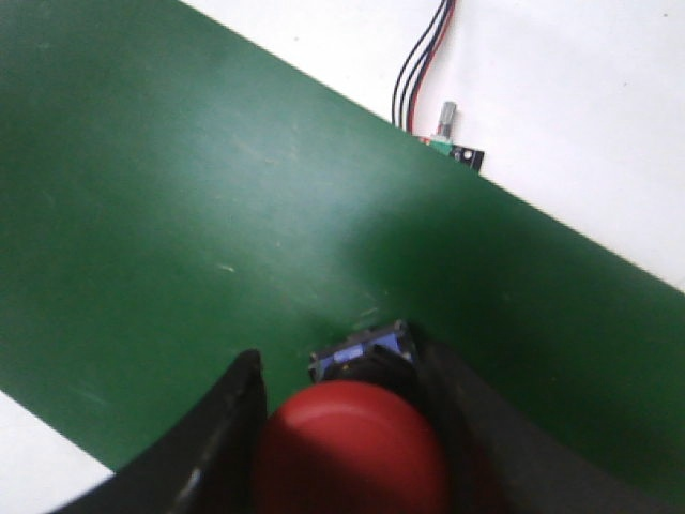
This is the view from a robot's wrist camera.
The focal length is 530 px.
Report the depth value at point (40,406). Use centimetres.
It's about 18.2 centimetres away.
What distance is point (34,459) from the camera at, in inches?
Somewhere near 10.3 inches.
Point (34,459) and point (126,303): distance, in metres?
Close to 0.143 metres.
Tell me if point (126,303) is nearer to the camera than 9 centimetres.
No
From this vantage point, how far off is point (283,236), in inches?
Point (283,236) sits about 6.7 inches away.
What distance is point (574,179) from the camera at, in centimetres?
The camera is 22.7 centimetres from point (574,179).
